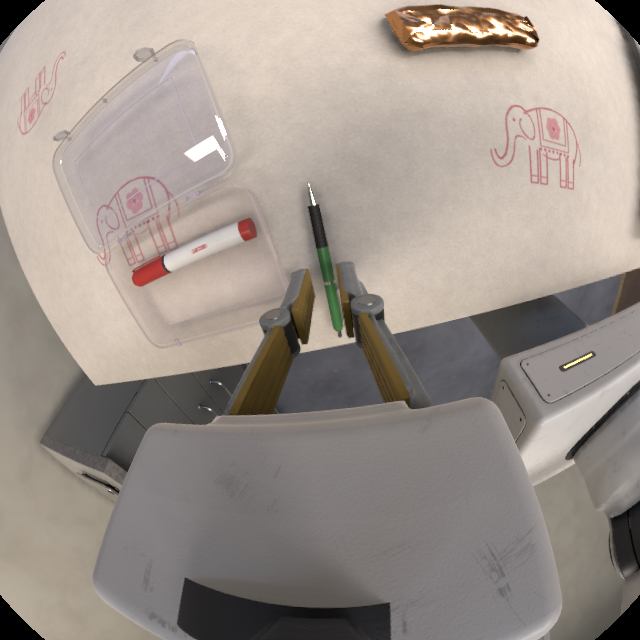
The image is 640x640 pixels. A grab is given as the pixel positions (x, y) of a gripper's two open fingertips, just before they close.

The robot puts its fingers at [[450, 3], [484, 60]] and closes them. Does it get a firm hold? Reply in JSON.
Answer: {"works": true}

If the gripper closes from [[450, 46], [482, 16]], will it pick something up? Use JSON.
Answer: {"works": false, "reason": "too_narrow"}

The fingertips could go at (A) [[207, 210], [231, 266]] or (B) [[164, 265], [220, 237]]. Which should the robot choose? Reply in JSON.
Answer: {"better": "A", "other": "too_narrow"}

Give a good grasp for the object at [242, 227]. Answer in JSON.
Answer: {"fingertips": [[180, 232], [198, 271]]}

